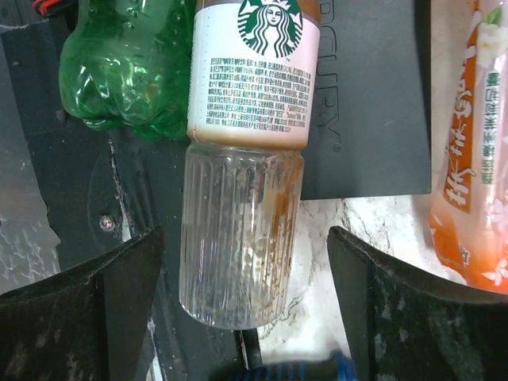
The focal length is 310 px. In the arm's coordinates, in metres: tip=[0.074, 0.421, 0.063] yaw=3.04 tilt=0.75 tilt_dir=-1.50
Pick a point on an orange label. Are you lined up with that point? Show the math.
Orange label: pixel (459, 148)
Going straight down, the gripper lands at: (244, 233)
Offset right in the image ≈ 0.093 m
Offset up in the image ≈ 0.040 m
Image right, in the arm's axes = (cos(yaw), sin(yaw)) = (cos(3.04), sin(3.04)) = (-0.995, 0.101)
Image up, in the arm's axes = (-sin(yaw), cos(yaw)) = (-0.101, -0.995)
Move = offset right × image right + offset up × image up = 0.093 × (-0.995, 0.101) + 0.040 × (-0.101, -0.995) = (-0.097, -0.030) m
Target = tip + move = (0.074, 0.421) + (-0.097, -0.030) = (-0.023, 0.391) m
Length of the move = √((-0.097)² + (-0.030)²) = 0.102 m
Lined up (within 0.02 m)? 0.102 ≥ 0.02, so no
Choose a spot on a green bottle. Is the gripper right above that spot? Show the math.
Green bottle: pixel (125, 59)
Going straight down, the gripper lands at: (244, 233)
Offset right in the image ≈ -0.043 m
Offset up in the image ≈ 0.077 m
Image right, in the arm's axes = (cos(yaw), sin(yaw)) = (cos(3.04), sin(3.04)) = (-0.995, 0.101)
Image up, in the arm's axes = (-sin(yaw), cos(yaw)) = (-0.101, -0.995)
Move = offset right × image right + offset up × image up = -0.043 × (-0.995, 0.101) + 0.077 × (-0.101, -0.995) = (0.035, -0.081) m
Target = tip + move = (0.074, 0.421) + (0.035, -0.081) = (0.109, 0.340) m
Length of the move = √(0.035² + (-0.081)²) = 0.088 m
Lined up (within 0.02 m)? 0.088 ≥ 0.02, so no
